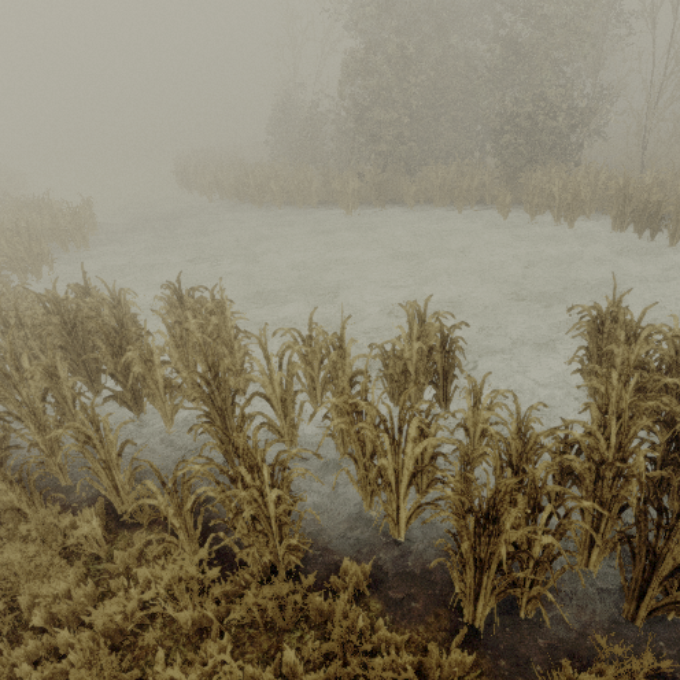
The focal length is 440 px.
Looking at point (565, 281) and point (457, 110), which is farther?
point (457, 110)

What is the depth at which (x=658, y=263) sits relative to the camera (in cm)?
1188

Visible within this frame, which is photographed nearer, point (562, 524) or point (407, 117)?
point (562, 524)

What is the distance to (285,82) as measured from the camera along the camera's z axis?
1290 inches

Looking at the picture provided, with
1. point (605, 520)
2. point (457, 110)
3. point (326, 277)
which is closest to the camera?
point (605, 520)

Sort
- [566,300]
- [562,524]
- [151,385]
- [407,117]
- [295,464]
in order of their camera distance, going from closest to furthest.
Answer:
[562,524], [295,464], [151,385], [566,300], [407,117]

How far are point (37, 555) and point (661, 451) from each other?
696 cm

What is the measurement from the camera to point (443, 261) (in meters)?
14.0

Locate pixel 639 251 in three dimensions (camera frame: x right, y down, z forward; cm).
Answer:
(920, -270, 1291)

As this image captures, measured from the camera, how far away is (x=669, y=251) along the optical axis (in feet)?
41.4

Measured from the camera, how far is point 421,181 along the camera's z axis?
68.4 feet

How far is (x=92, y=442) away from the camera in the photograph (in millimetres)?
5311

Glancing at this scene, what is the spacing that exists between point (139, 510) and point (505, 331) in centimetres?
757

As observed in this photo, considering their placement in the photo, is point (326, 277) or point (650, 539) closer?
point (650, 539)

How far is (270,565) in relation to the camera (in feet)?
15.2

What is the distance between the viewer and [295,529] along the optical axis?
426 cm

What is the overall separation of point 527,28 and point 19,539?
86.2ft

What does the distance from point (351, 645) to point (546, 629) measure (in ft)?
5.99

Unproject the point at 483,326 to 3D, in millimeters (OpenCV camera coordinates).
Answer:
(3243, -277, 9644)

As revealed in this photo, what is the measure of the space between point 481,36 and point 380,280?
61.9 feet

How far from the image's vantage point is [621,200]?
560 inches

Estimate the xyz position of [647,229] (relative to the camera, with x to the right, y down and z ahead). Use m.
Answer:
(10.73, -3.82, 14.67)

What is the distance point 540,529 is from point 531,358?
18.0 feet
